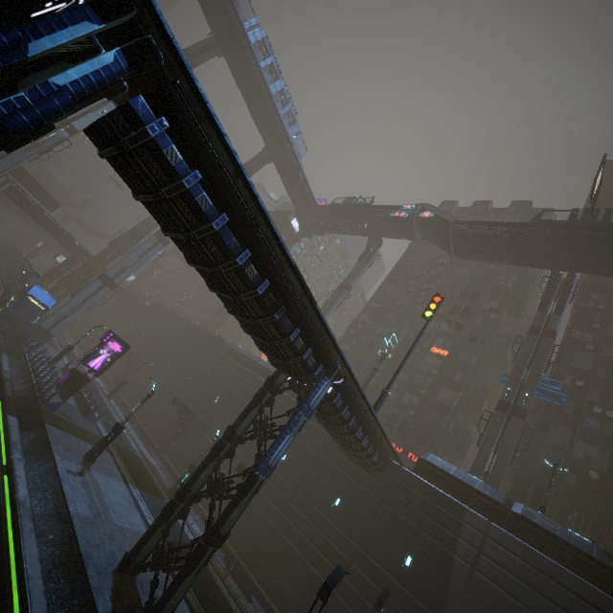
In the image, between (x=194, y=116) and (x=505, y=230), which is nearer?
(x=194, y=116)

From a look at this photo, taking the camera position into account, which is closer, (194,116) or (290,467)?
(194,116)

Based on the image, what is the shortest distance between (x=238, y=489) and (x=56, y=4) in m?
15.1

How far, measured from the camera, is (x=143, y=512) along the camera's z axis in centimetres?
1794

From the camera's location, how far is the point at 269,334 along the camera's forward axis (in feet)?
40.2

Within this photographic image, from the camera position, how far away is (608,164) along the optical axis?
2046 inches

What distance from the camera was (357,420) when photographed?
18.3 metres

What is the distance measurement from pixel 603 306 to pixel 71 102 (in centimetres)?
4783

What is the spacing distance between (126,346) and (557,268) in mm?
42324

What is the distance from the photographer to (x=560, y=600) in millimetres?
15680

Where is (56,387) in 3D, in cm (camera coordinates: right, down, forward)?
(-1860, 601, 2277)

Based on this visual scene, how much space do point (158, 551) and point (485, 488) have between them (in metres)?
20.0

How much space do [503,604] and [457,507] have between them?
461 centimetres

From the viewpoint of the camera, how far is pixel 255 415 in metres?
15.5

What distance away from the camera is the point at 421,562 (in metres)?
18.8

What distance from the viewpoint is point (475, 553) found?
711 inches

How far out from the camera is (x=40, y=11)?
600 cm

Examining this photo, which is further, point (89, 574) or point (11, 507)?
point (11, 507)

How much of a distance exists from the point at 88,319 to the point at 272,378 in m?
66.1

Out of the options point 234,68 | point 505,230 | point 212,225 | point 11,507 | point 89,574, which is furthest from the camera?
point 234,68

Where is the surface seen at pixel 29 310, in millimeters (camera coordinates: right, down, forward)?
(-28441, 442, 31438)

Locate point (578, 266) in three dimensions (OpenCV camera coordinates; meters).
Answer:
(27.34, -3.99, 30.75)

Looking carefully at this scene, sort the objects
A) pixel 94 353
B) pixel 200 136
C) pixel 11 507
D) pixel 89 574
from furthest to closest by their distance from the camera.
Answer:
pixel 94 353 → pixel 11 507 → pixel 89 574 → pixel 200 136
